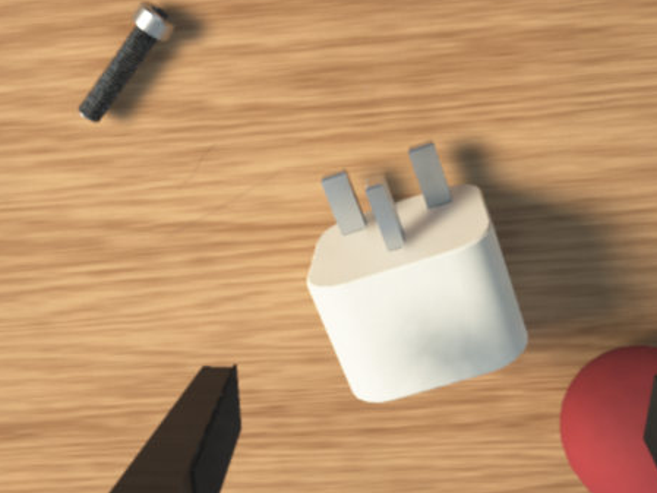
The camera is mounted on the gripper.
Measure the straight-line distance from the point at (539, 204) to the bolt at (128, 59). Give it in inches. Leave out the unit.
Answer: 4.2
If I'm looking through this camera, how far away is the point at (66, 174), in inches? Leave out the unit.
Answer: 7.5
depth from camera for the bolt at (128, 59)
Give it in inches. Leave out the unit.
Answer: 6.7
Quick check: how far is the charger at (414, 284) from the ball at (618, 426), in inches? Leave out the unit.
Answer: 2.5
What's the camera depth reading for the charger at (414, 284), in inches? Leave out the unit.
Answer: 5.8
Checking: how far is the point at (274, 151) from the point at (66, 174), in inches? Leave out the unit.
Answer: 2.2
